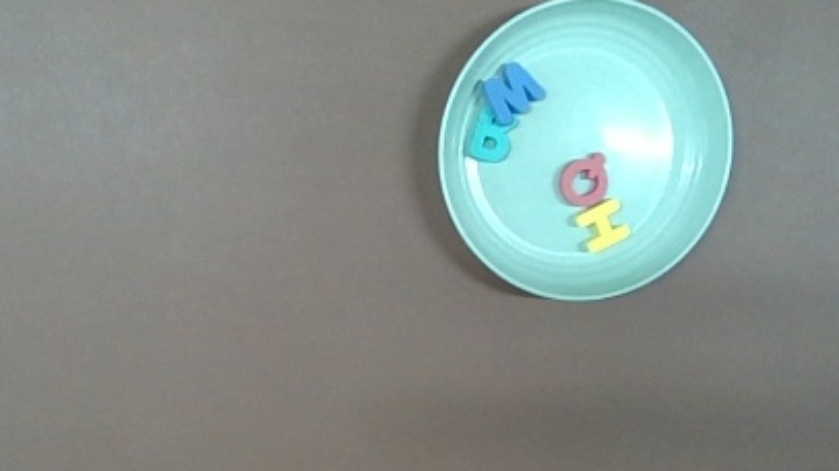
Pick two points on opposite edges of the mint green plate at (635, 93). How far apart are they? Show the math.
Actual size ≈ 19.6 cm
Edges: (441, 147), (730, 147)
Apparent size = 730 − 441 = 289 px
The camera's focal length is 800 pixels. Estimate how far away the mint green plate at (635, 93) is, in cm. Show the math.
Distance = focal length × actual size ÷ apparent size = 800 × 19.6 ÷ 289 = 54.3 cm
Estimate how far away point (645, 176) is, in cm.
56.1
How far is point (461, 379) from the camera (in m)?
0.586
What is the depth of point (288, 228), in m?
0.558
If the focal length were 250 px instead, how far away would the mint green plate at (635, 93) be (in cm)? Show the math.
Distance = focal length × actual size ÷ apparent size = 250 × 19.6 ÷ 289 = 17.0 cm
